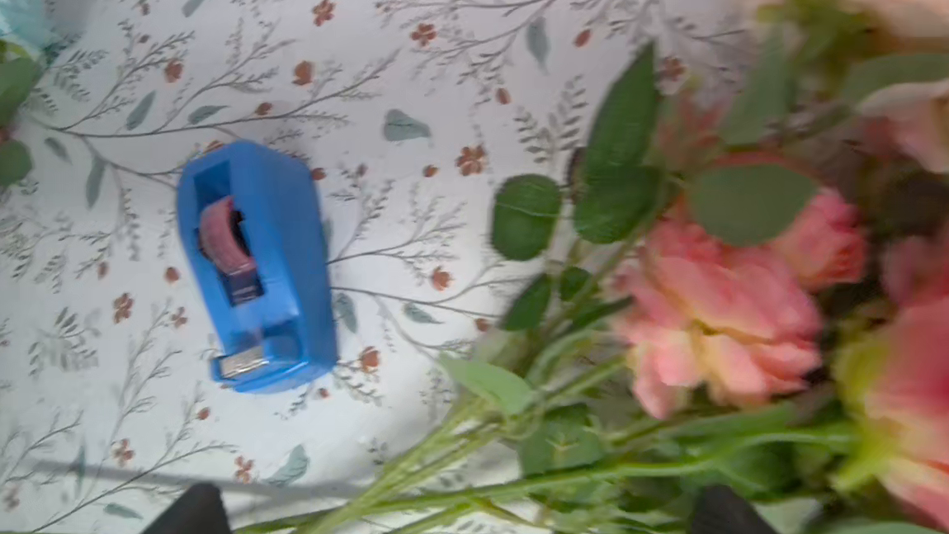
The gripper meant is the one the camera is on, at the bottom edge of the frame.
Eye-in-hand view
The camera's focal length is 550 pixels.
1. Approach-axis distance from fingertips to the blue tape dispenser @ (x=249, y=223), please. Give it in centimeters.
Around 17.7 cm forward.
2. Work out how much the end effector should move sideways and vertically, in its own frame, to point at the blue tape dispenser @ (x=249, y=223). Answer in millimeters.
It's 106 mm to the left and 42 mm down.
